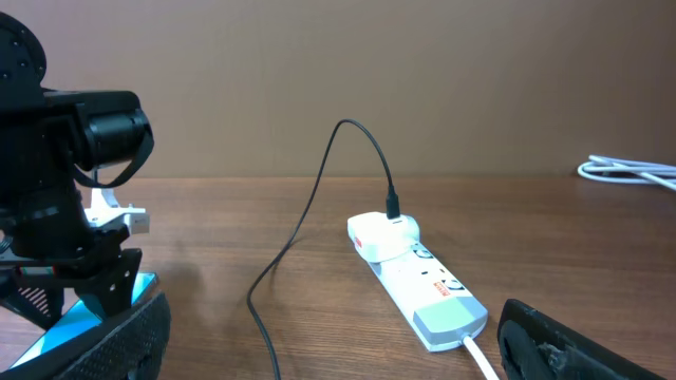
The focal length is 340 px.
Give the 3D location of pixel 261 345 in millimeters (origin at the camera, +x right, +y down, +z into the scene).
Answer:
(-67, 143, 311)

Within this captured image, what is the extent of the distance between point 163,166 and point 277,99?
0.951 feet

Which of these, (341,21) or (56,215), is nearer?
(56,215)

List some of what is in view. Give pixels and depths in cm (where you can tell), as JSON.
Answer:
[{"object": "socket", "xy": [421, 284], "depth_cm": 33.5}, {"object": "cable", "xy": [297, 231]}]

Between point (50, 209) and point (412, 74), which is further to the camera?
point (412, 74)

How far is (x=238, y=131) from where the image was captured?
644 mm

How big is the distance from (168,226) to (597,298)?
548 mm

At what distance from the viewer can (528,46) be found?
0.517 m

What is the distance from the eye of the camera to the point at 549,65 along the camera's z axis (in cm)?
52.5

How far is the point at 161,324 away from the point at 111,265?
24.8cm

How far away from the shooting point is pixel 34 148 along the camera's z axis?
0.788 ft

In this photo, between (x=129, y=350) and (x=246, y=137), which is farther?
(x=246, y=137)

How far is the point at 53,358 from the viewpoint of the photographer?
6.1 centimetres

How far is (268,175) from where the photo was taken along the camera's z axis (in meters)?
0.677

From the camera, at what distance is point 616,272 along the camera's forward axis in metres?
0.362

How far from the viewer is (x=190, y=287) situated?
391mm

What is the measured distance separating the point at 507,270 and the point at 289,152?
419 millimetres

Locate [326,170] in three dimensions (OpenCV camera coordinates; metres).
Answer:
(-0.015, -0.036, 0.656)
